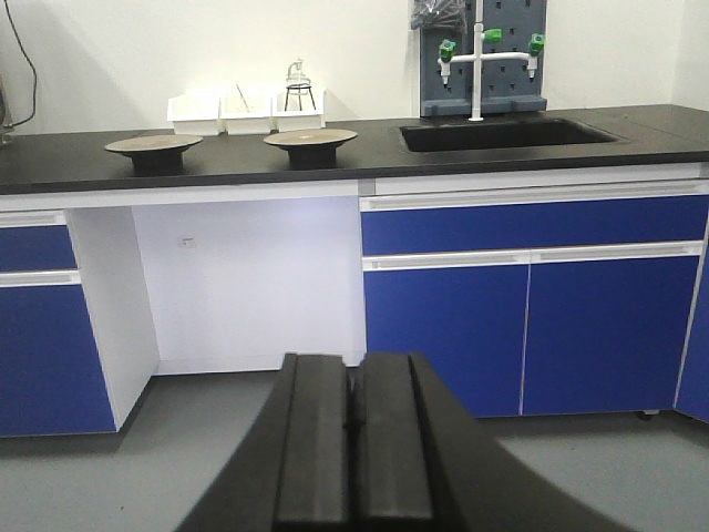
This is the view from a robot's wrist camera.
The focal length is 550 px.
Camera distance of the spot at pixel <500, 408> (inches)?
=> 55.8
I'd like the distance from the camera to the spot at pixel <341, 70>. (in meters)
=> 1.837
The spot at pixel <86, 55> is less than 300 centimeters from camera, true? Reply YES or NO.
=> YES.
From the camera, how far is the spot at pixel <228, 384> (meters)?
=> 1.770
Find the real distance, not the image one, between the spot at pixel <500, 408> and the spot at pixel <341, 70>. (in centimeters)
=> 116.6
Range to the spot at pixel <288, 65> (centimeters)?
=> 183.1
